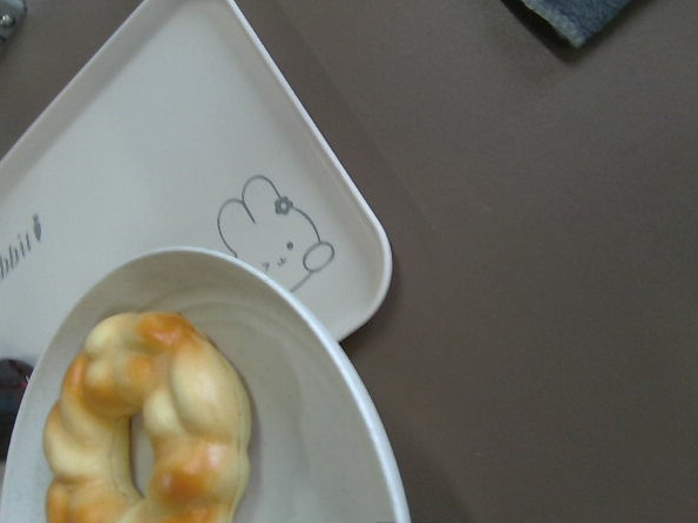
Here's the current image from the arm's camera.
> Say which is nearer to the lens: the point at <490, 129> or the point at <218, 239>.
point at <490, 129>
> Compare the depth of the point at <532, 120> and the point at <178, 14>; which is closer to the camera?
point at <532, 120>
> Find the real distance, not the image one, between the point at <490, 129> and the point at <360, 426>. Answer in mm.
150
